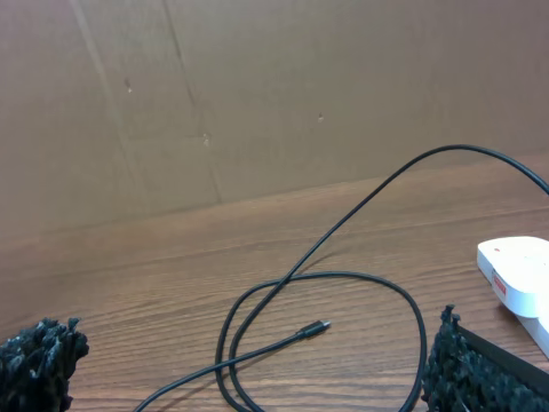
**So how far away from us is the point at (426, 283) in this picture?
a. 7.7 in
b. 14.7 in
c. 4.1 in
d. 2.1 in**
b.

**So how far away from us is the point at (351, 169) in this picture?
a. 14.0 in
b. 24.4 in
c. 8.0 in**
b.

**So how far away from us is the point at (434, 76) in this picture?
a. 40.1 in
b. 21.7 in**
b.

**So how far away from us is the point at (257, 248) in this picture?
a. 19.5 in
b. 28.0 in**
a.

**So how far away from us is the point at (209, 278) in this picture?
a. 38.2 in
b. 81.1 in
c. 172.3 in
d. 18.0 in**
d.

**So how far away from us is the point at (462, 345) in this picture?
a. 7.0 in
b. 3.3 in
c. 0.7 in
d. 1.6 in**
b.

